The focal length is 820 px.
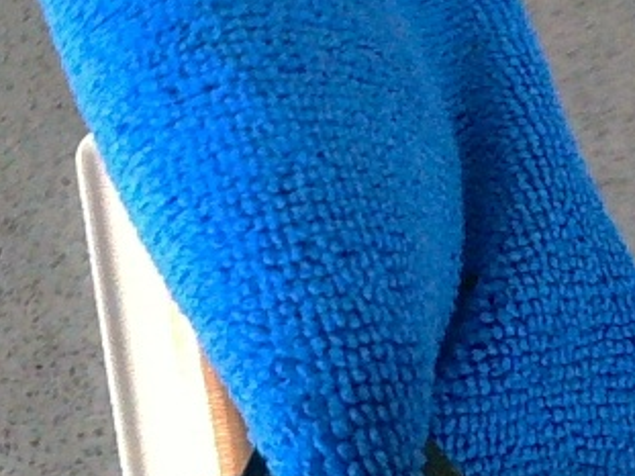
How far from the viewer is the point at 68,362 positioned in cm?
26.7

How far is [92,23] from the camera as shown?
9.8 centimetres

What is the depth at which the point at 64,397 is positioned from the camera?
264 mm

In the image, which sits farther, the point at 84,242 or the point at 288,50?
the point at 84,242

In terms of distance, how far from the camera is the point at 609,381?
11.9 cm

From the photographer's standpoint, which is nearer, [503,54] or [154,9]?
[154,9]

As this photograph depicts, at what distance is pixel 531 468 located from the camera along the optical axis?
0.111 meters

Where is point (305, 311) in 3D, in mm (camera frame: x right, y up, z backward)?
(-1, -7, -79)

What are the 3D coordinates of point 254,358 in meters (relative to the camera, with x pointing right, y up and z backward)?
(-0.006, -0.012, -0.078)

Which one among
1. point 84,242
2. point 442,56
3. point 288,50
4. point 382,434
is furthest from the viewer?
point 84,242

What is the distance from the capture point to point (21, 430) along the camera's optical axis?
25.9 cm

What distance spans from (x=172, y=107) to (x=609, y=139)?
0.254 meters

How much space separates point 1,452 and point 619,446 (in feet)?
0.675

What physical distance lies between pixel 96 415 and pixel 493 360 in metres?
0.182

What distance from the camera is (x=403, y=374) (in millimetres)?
80

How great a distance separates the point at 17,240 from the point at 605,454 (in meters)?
0.221

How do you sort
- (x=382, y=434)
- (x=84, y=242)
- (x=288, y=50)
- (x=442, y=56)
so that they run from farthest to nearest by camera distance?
(x=84, y=242), (x=442, y=56), (x=288, y=50), (x=382, y=434)

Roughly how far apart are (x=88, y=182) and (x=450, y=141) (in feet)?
0.606

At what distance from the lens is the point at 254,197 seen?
8.5 cm

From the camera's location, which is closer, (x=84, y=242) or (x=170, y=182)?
(x=170, y=182)

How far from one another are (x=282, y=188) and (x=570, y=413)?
5.7 centimetres

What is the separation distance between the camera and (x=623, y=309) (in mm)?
124

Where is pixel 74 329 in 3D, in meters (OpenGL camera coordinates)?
(-0.083, -0.031, -0.271)
